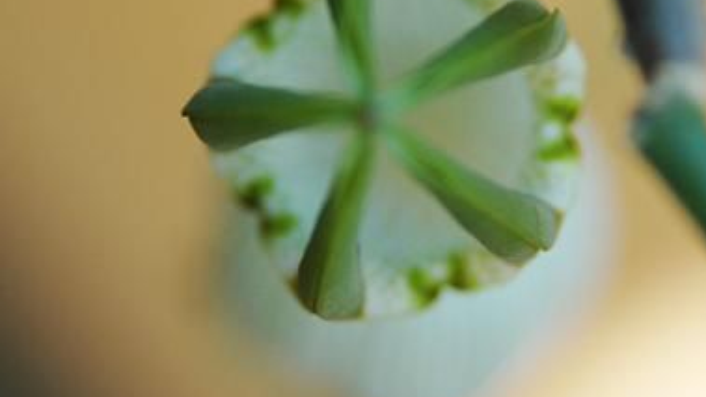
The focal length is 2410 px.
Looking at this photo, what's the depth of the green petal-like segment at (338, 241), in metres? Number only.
0.150
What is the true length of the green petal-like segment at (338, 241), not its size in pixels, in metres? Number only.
0.011
